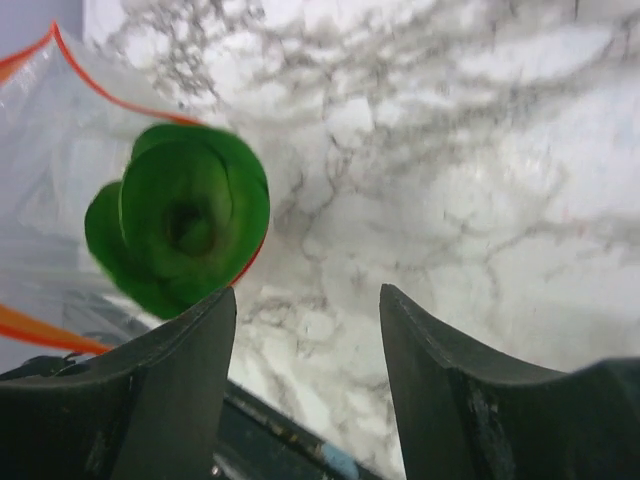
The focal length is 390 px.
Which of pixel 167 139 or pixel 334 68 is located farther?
pixel 334 68

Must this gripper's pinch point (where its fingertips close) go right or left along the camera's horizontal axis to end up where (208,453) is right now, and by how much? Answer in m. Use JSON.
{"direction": "left", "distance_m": 0.027}

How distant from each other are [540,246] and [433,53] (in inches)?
5.41

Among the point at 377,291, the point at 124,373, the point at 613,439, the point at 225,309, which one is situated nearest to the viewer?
the point at 613,439

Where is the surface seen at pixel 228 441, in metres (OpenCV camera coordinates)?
(-0.099, 0.209, 0.409)

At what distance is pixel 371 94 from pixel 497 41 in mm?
87

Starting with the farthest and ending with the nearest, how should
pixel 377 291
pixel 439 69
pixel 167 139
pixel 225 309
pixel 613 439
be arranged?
pixel 377 291 > pixel 439 69 > pixel 167 139 > pixel 225 309 > pixel 613 439

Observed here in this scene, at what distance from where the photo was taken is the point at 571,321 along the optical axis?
20.8 centimetres

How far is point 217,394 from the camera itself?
4.76 inches

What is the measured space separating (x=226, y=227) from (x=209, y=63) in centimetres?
28.1

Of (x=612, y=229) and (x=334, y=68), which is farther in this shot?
(x=334, y=68)

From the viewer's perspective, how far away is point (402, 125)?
0.267 meters

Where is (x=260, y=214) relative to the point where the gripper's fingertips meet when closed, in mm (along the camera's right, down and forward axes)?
(-24, -33, 44)

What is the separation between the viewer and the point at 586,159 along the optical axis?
0.658ft

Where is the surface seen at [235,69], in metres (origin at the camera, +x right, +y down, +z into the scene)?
(-0.084, -0.167, 0.377)

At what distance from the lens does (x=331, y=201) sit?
308 mm

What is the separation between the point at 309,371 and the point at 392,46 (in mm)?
259

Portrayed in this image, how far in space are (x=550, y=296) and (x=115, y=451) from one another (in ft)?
0.717

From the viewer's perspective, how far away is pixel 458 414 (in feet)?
0.205

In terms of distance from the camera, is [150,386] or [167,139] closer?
[150,386]

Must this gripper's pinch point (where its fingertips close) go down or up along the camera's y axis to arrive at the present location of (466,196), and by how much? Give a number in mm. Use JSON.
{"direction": "up", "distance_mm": 48}

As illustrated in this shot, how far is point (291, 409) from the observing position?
1.138 ft

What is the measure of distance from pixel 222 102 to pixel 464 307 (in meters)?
0.300

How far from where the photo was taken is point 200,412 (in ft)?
0.340

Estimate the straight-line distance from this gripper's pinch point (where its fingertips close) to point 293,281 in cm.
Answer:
19.1

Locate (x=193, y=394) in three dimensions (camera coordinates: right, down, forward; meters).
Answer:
(-0.032, 0.038, 0.098)

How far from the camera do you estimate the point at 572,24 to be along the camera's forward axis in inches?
7.95
